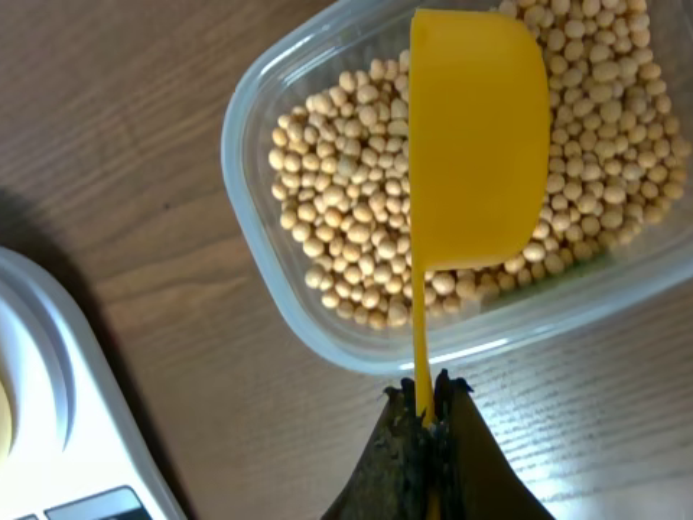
what's the forward distance to the scoop located at 480,84 from the fingertips along the gripper's axis
Use a full sentence.
Projected onto the approach axis, the distance from the fingertips to the scoop located at 480,84 comes to 39 millimetres.
How far should the hand move laterally to line up with the scoop located at 480,84? Use a full sentence.
Taken left-right from the claw, the scoop located at 480,84 is located 14 millimetres right.
Find how much the scoop located at 480,84 is above or below the end effector axis, per the wrist camera. Use a full sentence.
To bring the jaws onto the scoop located at 480,84 vertically in the wrist view, the gripper should travel 63 millimetres up.
